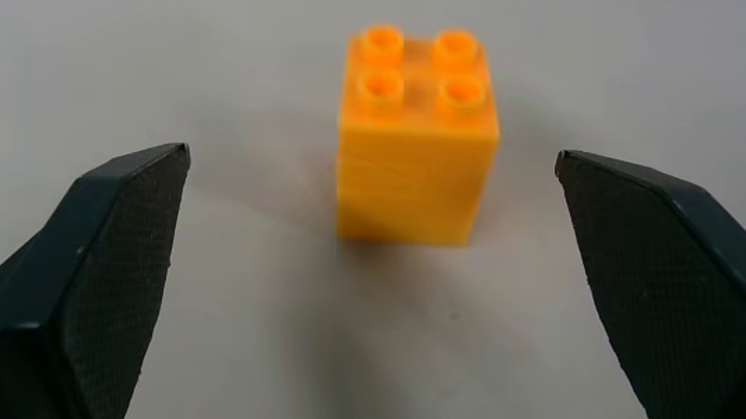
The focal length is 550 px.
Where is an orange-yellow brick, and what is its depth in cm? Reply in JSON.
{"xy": [418, 119], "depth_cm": 11.4}
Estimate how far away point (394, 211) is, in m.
0.126
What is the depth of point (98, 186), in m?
0.073
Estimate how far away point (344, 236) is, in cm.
13.5
